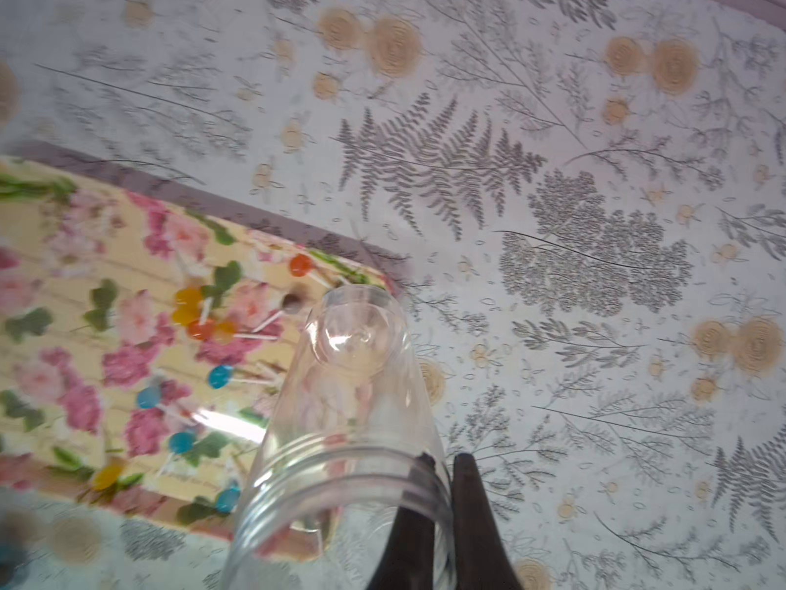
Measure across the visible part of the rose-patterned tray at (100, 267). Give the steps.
Real size ~ 21.5 cm
Edge pixels: (96, 504), (186, 210)
Size in the image = sqrt((186 - 96)**2 + (504 - 210)**2) = 307 px
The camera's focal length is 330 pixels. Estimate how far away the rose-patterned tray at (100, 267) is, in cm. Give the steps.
Distance = focal length * real size / size in the image = 330 * 21.5 / 307 = 23.1 cm
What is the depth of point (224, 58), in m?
0.24
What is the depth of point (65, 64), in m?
0.24
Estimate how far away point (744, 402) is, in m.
0.28
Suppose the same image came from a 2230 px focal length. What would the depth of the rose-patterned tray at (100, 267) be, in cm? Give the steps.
Distance = focal length * real size / size in the image = 2230 * 21.5 / 307 = 156.2 cm
